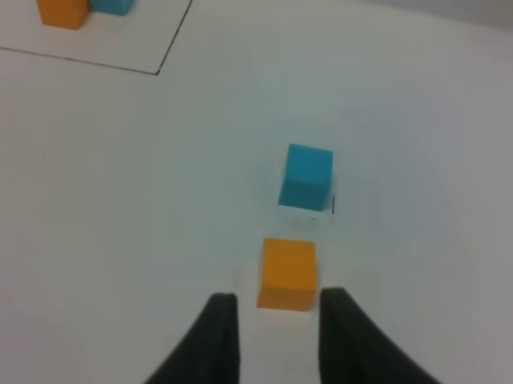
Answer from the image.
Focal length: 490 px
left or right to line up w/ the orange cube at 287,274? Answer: right
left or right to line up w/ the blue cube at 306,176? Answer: right
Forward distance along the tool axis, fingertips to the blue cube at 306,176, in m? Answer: approximately 0.285 m
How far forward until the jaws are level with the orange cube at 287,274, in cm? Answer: approximately 20.0 cm
